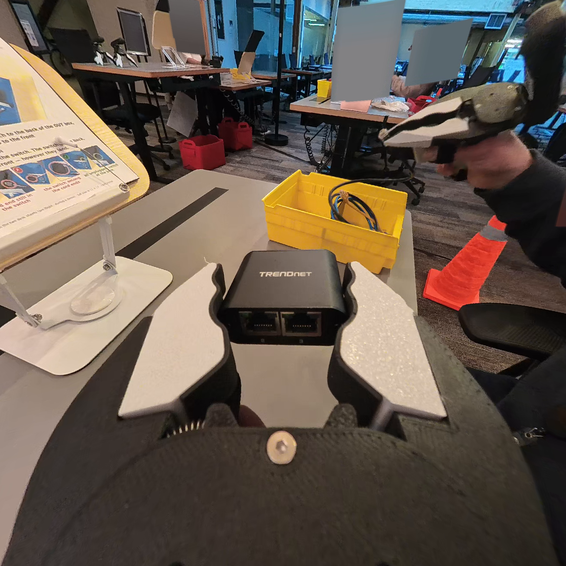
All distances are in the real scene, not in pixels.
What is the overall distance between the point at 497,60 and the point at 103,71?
6.711 metres

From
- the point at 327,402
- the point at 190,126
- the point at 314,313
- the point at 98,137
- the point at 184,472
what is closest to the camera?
the point at 184,472

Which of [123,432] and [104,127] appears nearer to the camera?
[123,432]

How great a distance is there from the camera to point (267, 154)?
3269 millimetres

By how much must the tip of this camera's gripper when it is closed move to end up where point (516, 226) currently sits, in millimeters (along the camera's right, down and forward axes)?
(350, -75, 213)

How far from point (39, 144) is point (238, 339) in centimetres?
40.4

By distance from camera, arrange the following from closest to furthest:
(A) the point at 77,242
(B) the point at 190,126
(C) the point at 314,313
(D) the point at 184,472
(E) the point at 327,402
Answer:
(D) the point at 184,472
(C) the point at 314,313
(E) the point at 327,402
(A) the point at 77,242
(B) the point at 190,126

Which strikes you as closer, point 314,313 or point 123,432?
point 123,432

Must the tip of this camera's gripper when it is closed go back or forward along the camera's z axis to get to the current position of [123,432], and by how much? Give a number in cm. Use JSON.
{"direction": "back", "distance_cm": 8.8}

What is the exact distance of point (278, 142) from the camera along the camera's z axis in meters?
3.544

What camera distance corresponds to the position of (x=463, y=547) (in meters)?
0.037

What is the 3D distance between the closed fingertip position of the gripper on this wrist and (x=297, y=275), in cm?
3.4

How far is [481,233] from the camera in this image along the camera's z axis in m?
1.202

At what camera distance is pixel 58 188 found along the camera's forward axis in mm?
297

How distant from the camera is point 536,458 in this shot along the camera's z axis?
0.754ft

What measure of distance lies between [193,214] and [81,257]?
0.266 m

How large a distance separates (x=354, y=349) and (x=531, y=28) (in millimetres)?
394

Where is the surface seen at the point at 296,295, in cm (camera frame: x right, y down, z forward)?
(0.6, 0.5, 9.8)

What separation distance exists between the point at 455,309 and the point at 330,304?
64.53 inches

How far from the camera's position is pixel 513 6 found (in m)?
4.473

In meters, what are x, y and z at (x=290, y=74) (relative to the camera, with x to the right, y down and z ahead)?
(0.127, -3.678, 4.182)

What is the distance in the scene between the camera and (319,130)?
4.177 metres

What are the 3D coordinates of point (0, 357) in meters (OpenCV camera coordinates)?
(-0.398, 0.105, 0.334)

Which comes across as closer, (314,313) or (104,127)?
(314,313)

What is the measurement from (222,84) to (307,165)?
126.6 centimetres

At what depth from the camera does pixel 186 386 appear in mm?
64

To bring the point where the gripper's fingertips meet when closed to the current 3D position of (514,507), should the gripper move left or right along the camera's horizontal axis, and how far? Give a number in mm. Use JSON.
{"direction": "right", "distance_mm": 43}
